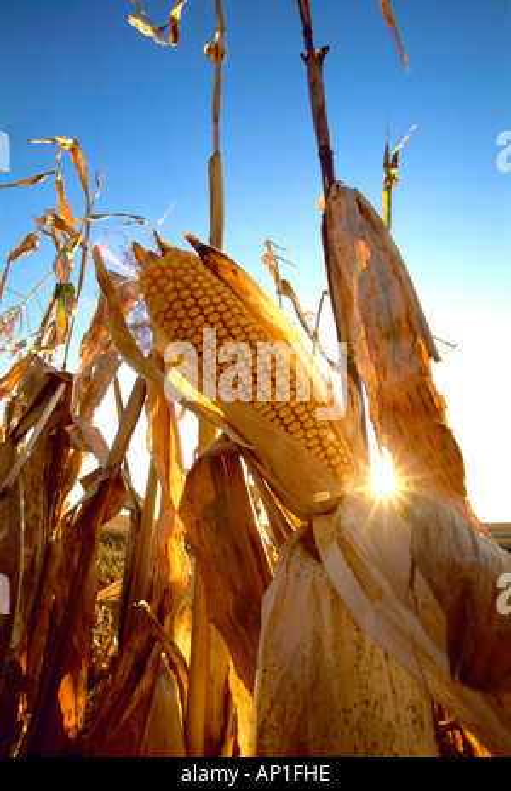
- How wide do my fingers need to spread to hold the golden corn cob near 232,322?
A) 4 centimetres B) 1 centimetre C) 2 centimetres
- A) 4 centimetres
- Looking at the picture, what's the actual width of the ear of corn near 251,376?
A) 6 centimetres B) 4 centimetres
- A) 6 centimetres
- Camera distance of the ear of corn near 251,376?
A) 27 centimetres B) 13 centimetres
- A) 27 centimetres
